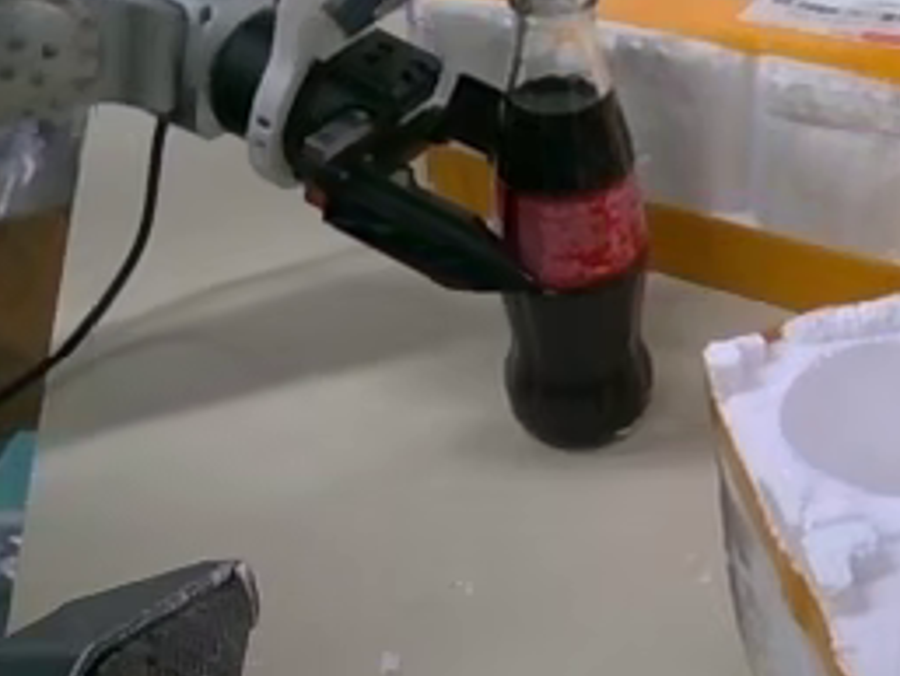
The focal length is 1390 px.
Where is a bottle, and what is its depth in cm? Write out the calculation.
Pixel: (579, 369)
Edge pixels: (498, 198), (638, 193)
Apparent span = sqrt((638 - 498)^2 + (198 - 193)^2) = 140 px
Actual span ≈ 4.8 cm
Distance = focal length * actual span / apparent span = 1390 * 4.8 / 140 = 47.7 cm
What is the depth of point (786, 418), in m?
0.380
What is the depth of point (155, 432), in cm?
54.2
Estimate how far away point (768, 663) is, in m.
0.394
